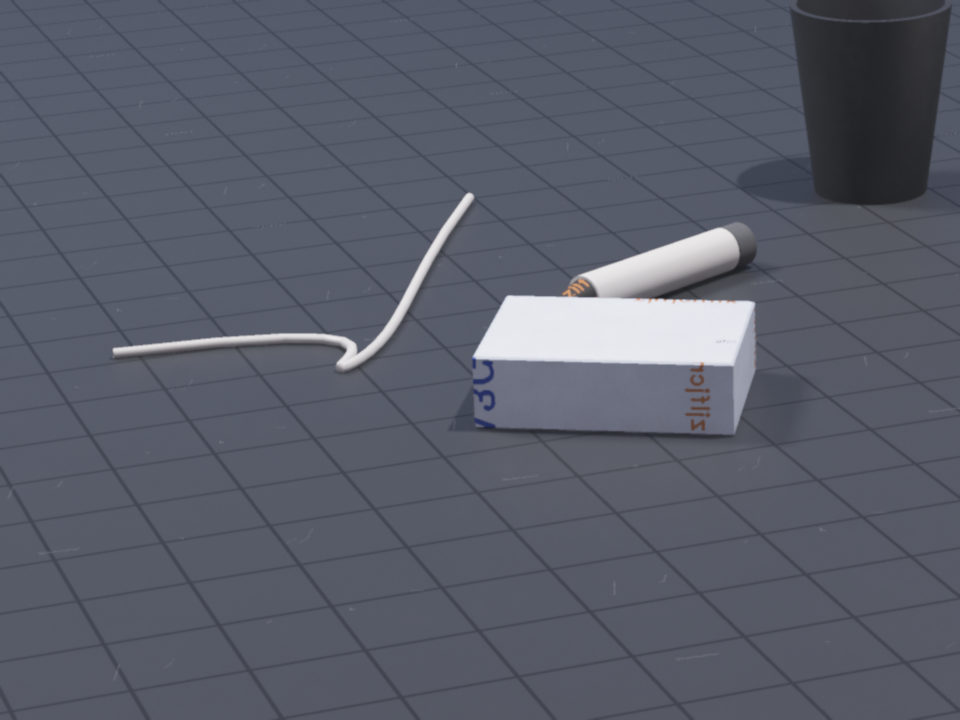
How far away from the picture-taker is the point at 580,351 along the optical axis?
1.259 m

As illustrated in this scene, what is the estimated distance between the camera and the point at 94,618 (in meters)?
1.116

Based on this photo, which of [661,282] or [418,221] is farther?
[418,221]

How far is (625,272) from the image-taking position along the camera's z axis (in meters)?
1.383

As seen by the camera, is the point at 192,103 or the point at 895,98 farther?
the point at 192,103

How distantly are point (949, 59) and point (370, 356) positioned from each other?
1.672 ft

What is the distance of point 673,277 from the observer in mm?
1398

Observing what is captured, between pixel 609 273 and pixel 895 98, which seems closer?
pixel 609 273

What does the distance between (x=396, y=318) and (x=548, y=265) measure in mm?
96

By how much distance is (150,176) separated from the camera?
1.597 meters

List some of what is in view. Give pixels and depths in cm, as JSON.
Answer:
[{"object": "marker", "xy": [669, 266], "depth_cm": 139.7}, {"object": "cup", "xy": [870, 94], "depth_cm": 148.8}]

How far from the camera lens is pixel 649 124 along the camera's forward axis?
5.410ft

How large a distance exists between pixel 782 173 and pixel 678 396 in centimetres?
33.6

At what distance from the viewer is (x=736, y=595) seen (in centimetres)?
111.4

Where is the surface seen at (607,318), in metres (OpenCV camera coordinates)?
(0.048, -0.016, 1.293)

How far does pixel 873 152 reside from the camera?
4.923 ft

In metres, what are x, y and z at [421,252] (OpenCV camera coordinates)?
(-0.025, -0.046, 1.472)

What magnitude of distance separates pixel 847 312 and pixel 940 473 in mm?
179
